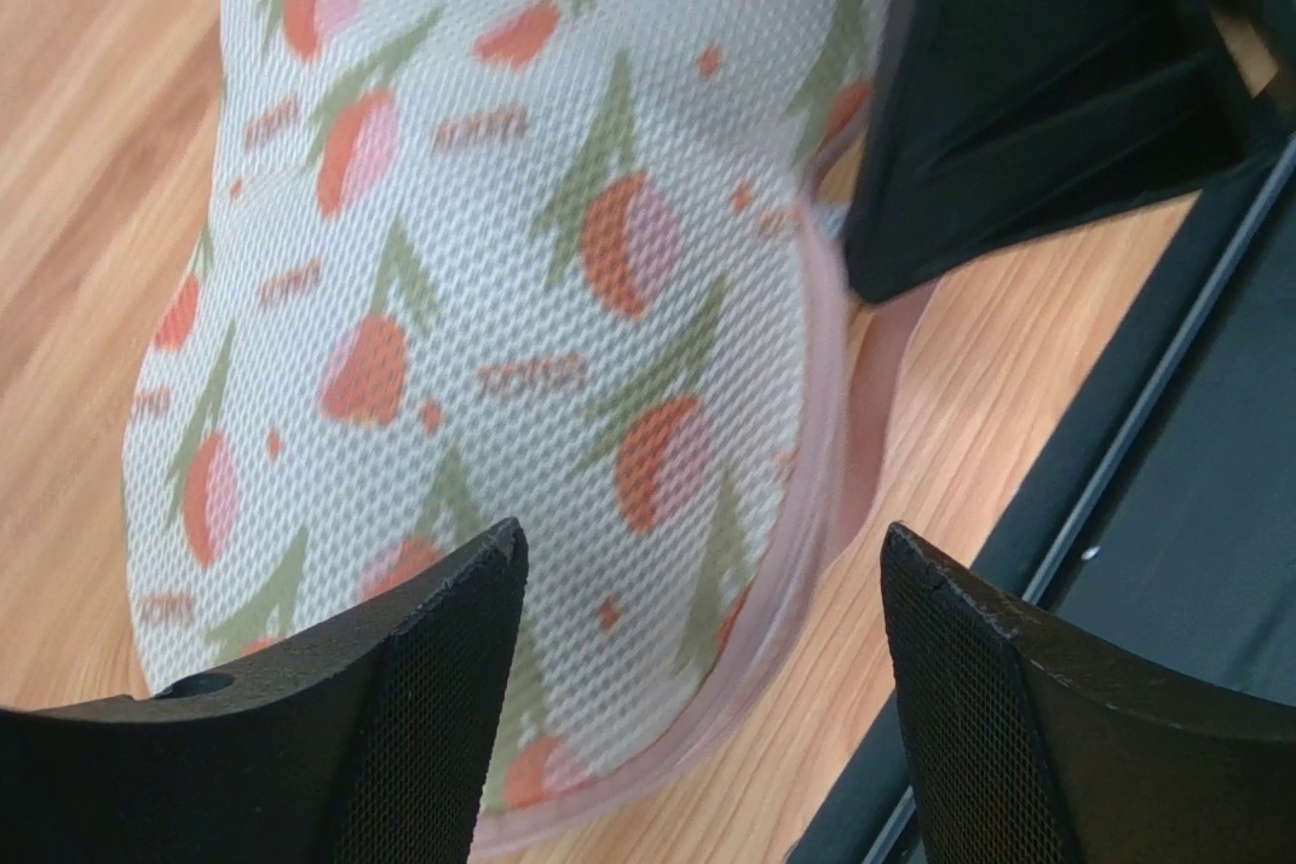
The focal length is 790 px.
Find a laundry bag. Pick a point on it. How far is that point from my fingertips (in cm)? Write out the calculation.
Where the fingertips would meet: pixel (701, 544), depth ≈ 14.9 cm
Laundry bag: pixel (520, 363), depth ≈ 16.0 cm
Forward = object depth − fingertip depth = 16.0 − 14.9 = 1.1 cm
Right of the fingertips ≈ -3.7 cm
Down from the fingertips ≈ -3.5 cm
Total distance = √(forward² + right² + down²) = √(1.1² + (-3.7)² + (-3.5)²) = 5.2 cm
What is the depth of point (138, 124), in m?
0.225
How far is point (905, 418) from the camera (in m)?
0.232
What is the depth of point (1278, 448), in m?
0.235
